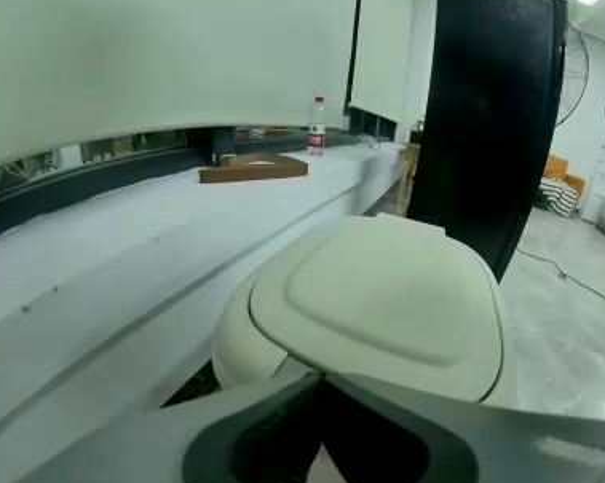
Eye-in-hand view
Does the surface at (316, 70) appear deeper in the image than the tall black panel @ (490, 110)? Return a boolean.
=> True
